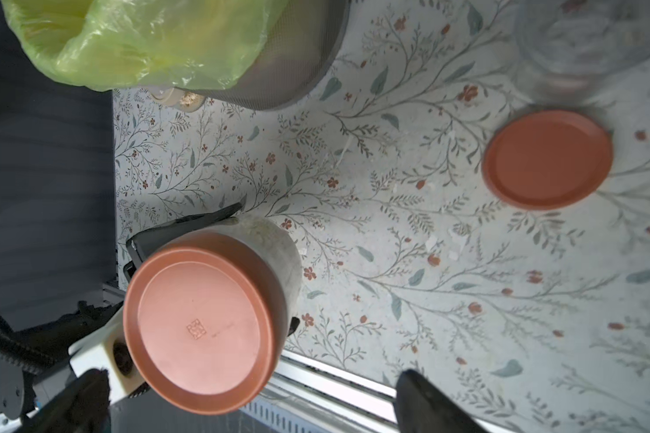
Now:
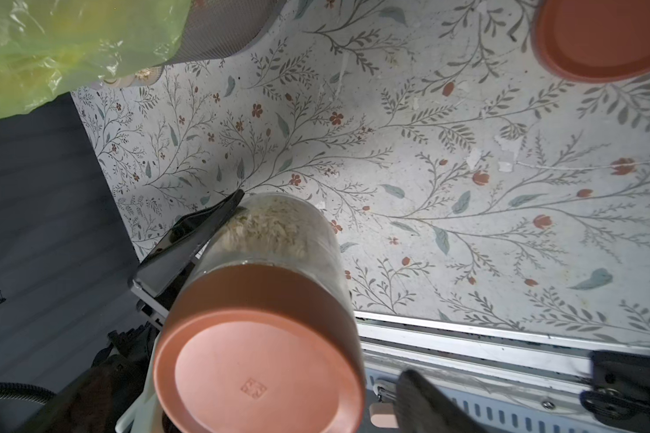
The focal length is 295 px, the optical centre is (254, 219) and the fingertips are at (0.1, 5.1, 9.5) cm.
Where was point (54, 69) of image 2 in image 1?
[147, 65]
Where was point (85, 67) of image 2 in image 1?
[167, 72]
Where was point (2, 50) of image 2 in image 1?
[129, 40]
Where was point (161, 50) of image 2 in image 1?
[224, 81]
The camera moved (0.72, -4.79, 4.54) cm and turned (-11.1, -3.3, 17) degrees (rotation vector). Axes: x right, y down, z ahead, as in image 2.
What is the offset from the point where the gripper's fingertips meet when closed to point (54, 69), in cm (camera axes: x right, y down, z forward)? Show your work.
Match in image 1: (147, 65)
Lens distortion: small, but non-square pixels can throw off triangulation
Depth ~ 17.0 cm
Right of the camera ~ -11.5 cm
Down from the camera ~ -8.1 cm
From the fingertips = (right, down, depth) - fingertips = (-11.5, -8.1, 17.0) - (0.1, 5.1, 9.5) = (-11.6, -13.2, 7.5) cm
If I closed now, would that point be between the fingertips? no
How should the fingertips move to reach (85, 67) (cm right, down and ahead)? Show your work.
Match in image 1: (167, 72)
Lens distortion: small, but non-square pixels can throw off triangulation
Depth ~ 17.4 cm
Right of the camera ~ -10.0 cm
Down from the camera ~ -8.4 cm
From the fingertips = (right, down, depth) - fingertips = (-10.0, -8.4, 17.4) - (0.1, 5.1, 9.5) = (-10.1, -13.5, 7.9) cm
If I closed now, would that point be between the fingertips? no
